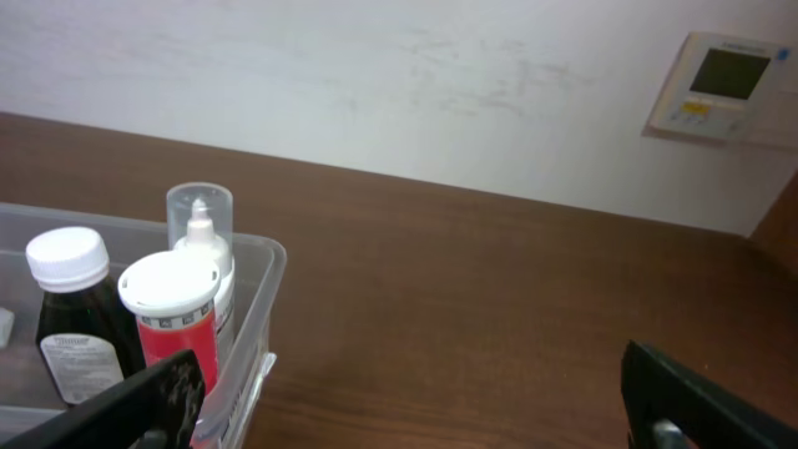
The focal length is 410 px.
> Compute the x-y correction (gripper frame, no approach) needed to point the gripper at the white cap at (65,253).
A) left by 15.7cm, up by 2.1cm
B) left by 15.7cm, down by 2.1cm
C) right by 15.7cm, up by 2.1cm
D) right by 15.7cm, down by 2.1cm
B) left by 15.7cm, down by 2.1cm
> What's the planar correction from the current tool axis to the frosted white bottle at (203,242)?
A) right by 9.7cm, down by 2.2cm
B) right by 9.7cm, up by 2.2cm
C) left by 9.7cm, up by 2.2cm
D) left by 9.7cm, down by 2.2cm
D) left by 9.7cm, down by 2.2cm
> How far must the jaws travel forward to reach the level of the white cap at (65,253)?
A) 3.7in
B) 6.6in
A) 3.7in
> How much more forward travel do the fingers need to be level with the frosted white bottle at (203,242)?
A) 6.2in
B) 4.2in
B) 4.2in
